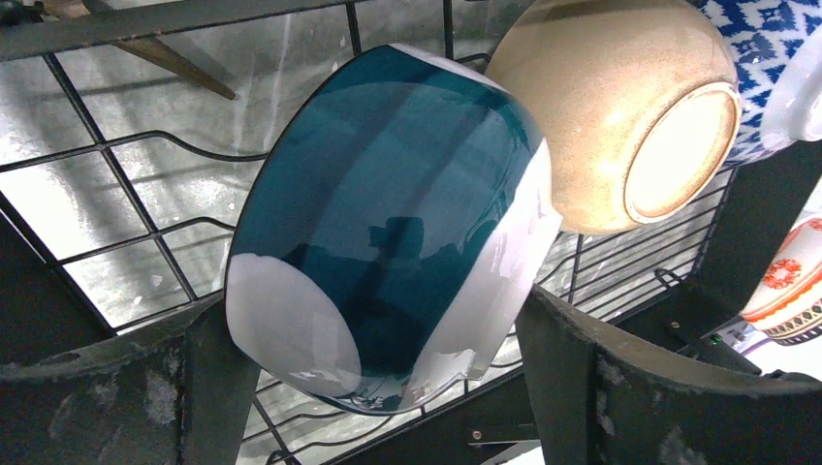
### Must the jaws be moved left so they line up with the beige bowl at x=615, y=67? Yes or no?
no

### Along the direction of approach, how far does the beige bowl lie ahead of the tips? Answer in m.
0.051m

